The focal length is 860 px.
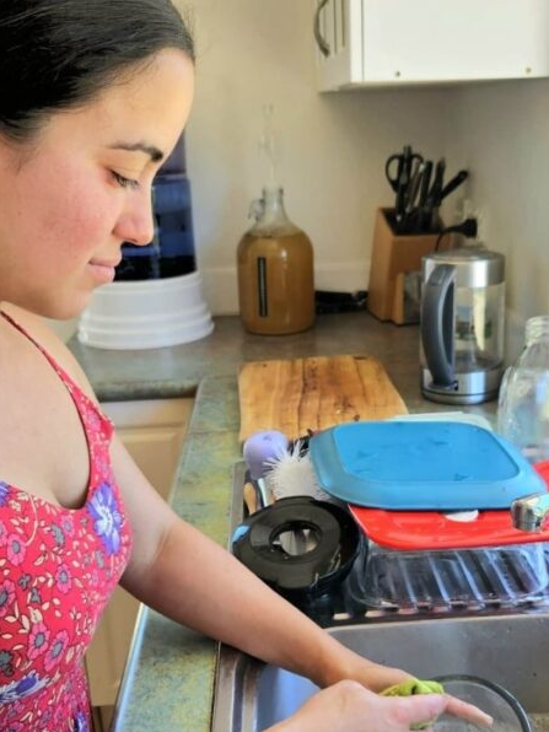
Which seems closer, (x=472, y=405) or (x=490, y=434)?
(x=490, y=434)

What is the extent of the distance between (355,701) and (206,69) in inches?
68.2

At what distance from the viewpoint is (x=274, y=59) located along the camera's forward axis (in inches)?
81.2

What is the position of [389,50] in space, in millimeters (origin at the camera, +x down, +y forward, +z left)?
(-465, 1299, -172)

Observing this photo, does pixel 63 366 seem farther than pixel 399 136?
No

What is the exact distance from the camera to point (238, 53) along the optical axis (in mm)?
2055

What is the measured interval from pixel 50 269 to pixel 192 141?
5.21 ft

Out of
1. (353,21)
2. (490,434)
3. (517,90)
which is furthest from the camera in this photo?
(517,90)

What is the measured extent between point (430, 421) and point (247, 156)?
1179 mm

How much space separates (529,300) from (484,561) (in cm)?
66

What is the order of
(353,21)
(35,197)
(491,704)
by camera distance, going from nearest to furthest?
1. (35,197)
2. (491,704)
3. (353,21)

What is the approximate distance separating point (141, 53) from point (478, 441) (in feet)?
2.03

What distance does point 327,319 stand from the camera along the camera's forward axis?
2.12 metres

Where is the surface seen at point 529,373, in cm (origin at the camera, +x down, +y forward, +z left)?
(1, 120, -36)

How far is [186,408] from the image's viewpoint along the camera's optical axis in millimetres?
1722

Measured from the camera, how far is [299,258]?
6.36 ft

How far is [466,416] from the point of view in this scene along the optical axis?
1280mm

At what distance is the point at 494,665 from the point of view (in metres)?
0.88

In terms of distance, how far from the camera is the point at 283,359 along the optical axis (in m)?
1.81

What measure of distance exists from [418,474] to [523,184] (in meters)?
0.77

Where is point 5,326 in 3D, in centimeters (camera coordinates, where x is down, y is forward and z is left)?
(-3, 77, 23)

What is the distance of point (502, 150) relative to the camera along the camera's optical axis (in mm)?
1633
